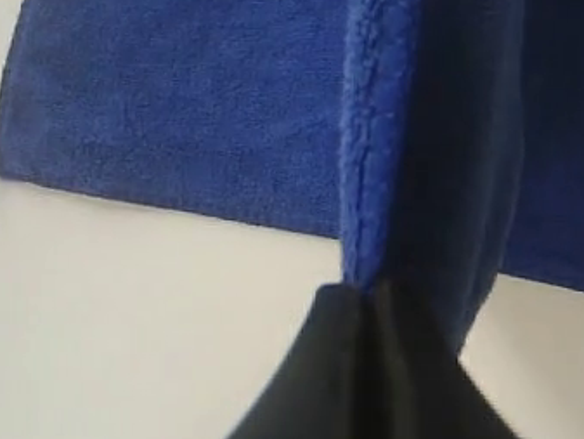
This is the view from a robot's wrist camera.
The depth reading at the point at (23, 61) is 13.8 inches.
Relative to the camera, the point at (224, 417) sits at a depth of 13.1 inches.
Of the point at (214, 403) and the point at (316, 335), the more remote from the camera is the point at (214, 403).
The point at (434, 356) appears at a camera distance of 3.7 inches.
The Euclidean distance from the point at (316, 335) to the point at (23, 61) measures 11.2 inches.
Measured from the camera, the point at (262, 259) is 13.1 inches away.
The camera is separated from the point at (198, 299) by 13.4 inches.
